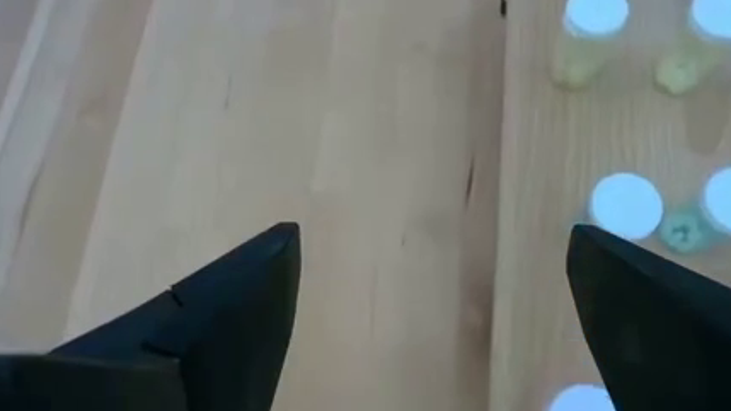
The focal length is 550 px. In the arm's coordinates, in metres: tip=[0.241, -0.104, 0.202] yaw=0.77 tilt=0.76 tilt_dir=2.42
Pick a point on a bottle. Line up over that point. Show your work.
Bottle: at (725, 12)
Going straight down, the gripper lands at: (433, 350)
Offset right in the picture ≈ 0.130 m
Offset up in the picture ≈ 0.128 m
Picture right, in the arm's axes = (cos(yaw), sin(yaw)) = (cos(0.77), sin(0.77)) = (0.718, 0.696)
Picture up, in the arm's axes = (-sin(yaw), cos(yaw)) = (-0.696, 0.718)
Move = offset right × picture right + offset up × picture up = 0.130 × (0.718, 0.696) + 0.128 × (-0.696, 0.718) = (0.004, 0.182) m
New position = tip + move = (0.241, -0.104) + (0.004, 0.182) = (0.245, 0.078) m
Distance to move = √(0.004² + 0.182²) = 0.182 m
Lined up to begin with (within 0.02 m)? 0.182 ≥ 0.02, so no
